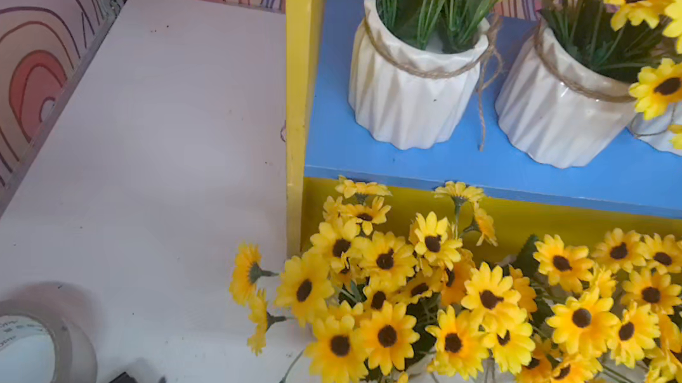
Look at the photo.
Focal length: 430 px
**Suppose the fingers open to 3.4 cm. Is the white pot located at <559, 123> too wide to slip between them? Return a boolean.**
true

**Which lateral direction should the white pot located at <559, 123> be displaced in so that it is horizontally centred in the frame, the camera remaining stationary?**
left

